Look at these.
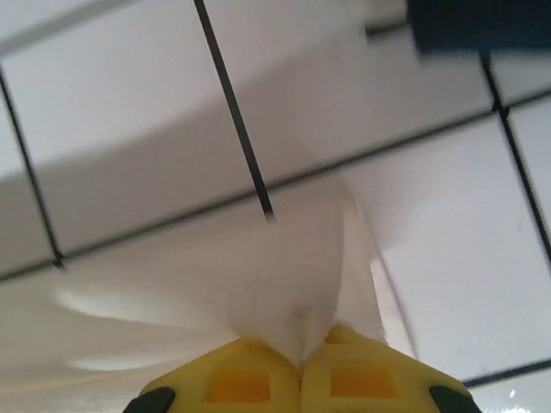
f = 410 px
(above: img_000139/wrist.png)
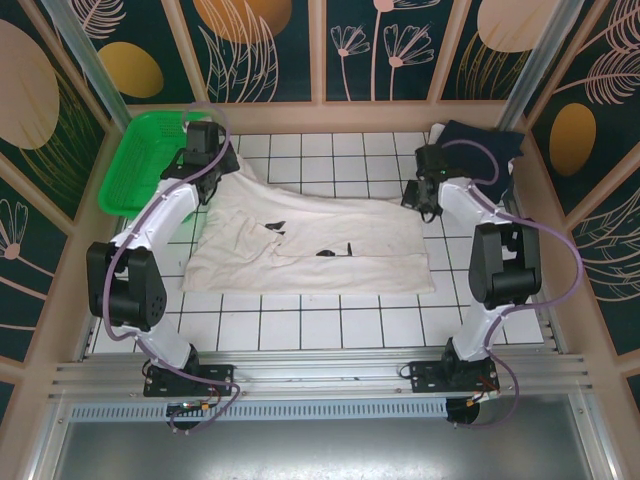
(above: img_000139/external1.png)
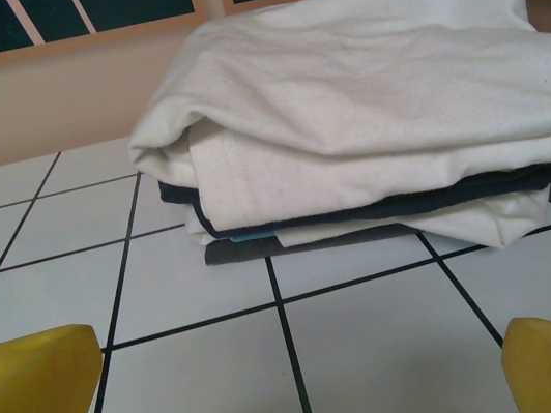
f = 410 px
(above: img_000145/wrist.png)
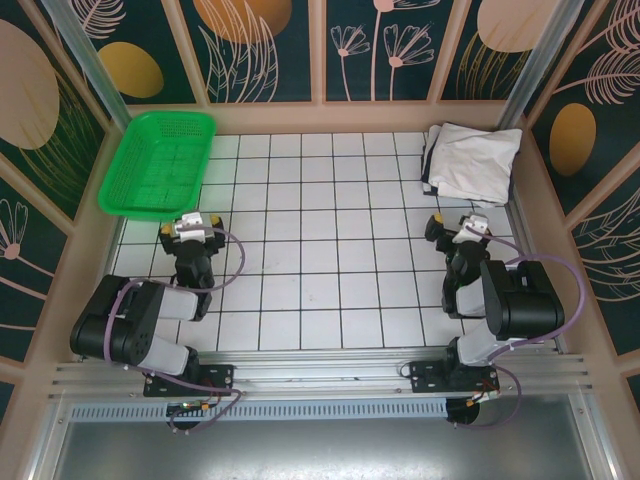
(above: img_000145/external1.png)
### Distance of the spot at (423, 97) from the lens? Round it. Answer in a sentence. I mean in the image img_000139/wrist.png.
In camera coordinates, the spot at (423, 97) has a depth of 6 inches.

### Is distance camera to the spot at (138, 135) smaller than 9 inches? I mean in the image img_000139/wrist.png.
Yes.

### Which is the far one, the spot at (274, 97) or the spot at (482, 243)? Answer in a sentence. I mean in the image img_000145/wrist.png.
Depth comparison of the spot at (274, 97) and the spot at (482, 243): the farther is the spot at (482, 243).

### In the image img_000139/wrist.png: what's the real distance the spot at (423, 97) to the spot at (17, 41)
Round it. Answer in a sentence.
Going straight from the spot at (423, 97) to the spot at (17, 41) covers 7 inches.

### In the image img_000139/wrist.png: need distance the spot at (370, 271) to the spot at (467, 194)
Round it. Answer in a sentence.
The estimated distance from the spot at (467, 194) to the spot at (370, 271) is 2 inches.

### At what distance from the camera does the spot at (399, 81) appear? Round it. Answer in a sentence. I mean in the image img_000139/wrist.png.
The distance between the lens and the spot at (399, 81) is 6 inches.

